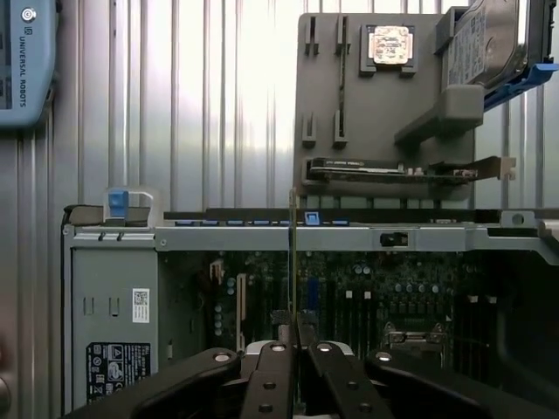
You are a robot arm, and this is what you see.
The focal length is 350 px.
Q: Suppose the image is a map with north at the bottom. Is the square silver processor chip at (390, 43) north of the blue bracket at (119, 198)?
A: No.
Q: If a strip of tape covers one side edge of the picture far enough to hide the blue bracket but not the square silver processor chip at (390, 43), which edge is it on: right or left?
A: Left.
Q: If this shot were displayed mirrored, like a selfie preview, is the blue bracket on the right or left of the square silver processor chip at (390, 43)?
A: Right.
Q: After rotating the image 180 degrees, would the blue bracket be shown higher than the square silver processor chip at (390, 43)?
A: Yes.
